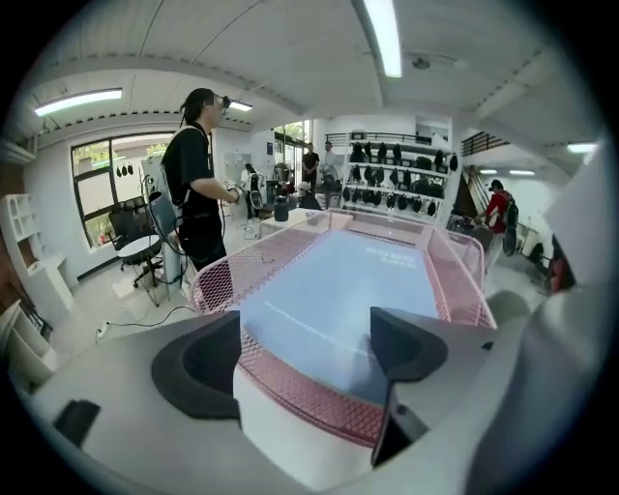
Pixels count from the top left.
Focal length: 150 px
I'd like the distance from the camera to the surface at (397,210). Roughly is fine. Answer: Roughly 2.4 m.
What's the distance from my viewpoint to the surface at (427,204)? Roughly is fine. Answer: Roughly 2.1 m.
What is the distance between the camera and the surface at (404,208)? Roughly is fine. Answer: Roughly 2.3 m.
Let me know the depth of the surface at (257,188). Roughly is fine. Answer: Roughly 3.4 m.
Quick one: depth of the surface at (381,205)? Roughly is fine. Answer: Roughly 2.5 m.
Calculate the distance from the surface at (381,205) to the surface at (301,215). Roughly is fine. Answer: Roughly 1.8 m.
